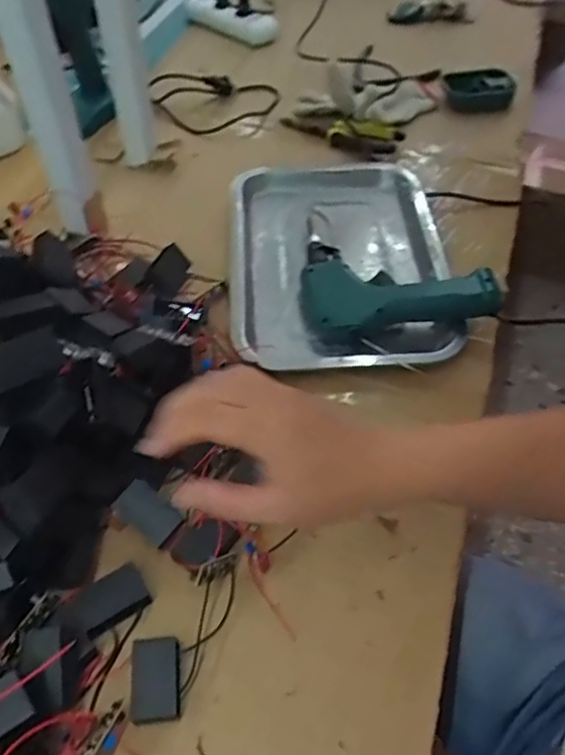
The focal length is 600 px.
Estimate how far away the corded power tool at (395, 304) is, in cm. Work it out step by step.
Opposite edges: (301, 278), (501, 309)
Physical size parallel to the image plane ≈ 18.9 cm
Apparent size = √((501 − 301)² + (309 − 278)²) = 202 px
Depth = focal length × physical size ÷ apparent size = 600 × 18.9 ÷ 202 = 56.1 cm
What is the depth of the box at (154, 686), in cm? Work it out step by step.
Opposite edges: (155, 638), (154, 723)
Physical size parallel to the image plane ≈ 5.4 cm
Apparent size = √((155 − 154)² + (723 − 638)²) = 85 px
Depth = focal length × physical size ÷ apparent size = 600 × 5.4 ÷ 85 = 38.1 cm
